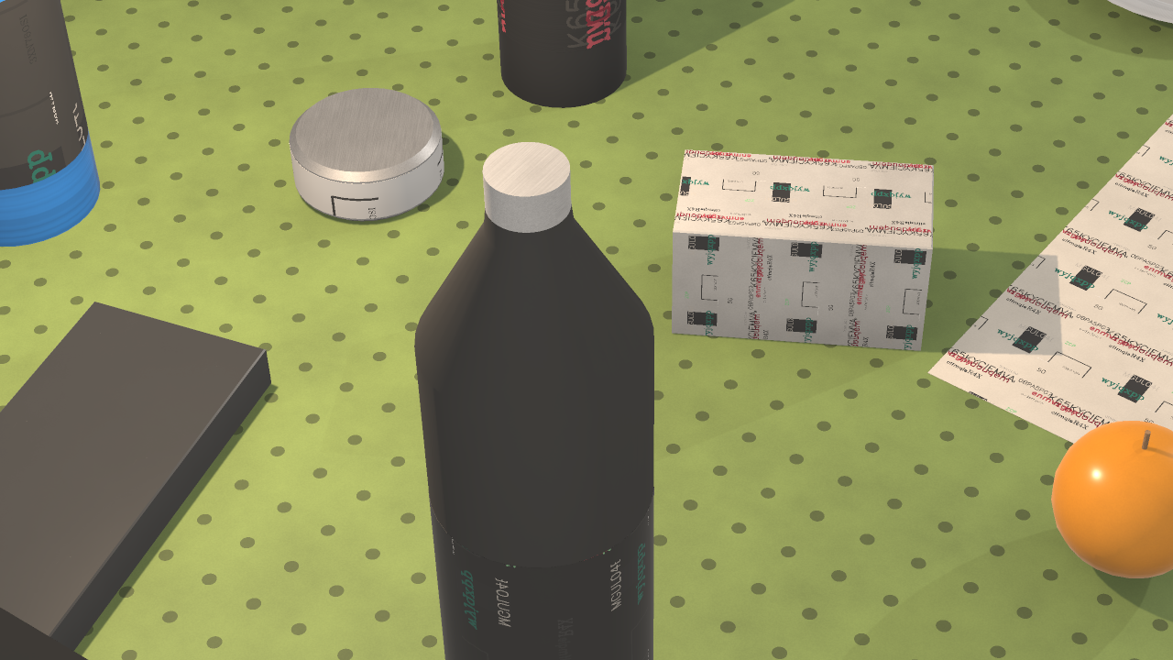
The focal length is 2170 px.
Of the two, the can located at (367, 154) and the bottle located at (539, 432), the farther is the can.
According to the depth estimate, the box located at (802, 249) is 108.6 centimetres from the camera.
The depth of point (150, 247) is 119.6 centimetres.
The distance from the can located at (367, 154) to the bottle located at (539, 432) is 46.2 centimetres.
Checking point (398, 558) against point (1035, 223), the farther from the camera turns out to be point (1035, 223).
